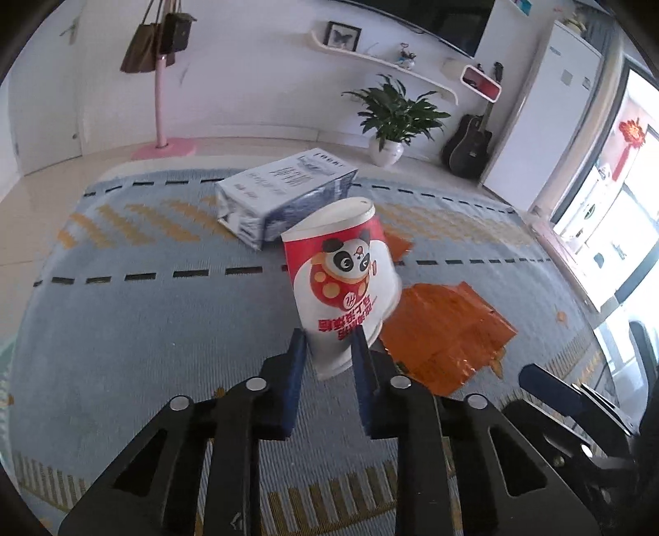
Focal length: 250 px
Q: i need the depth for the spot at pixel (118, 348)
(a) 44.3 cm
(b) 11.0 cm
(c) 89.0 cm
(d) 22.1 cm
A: b
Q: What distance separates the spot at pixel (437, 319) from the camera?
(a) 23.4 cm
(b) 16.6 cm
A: b
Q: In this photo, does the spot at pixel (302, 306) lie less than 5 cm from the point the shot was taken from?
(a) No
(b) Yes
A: a
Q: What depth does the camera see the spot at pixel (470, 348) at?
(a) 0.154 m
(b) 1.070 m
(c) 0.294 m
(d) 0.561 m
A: a
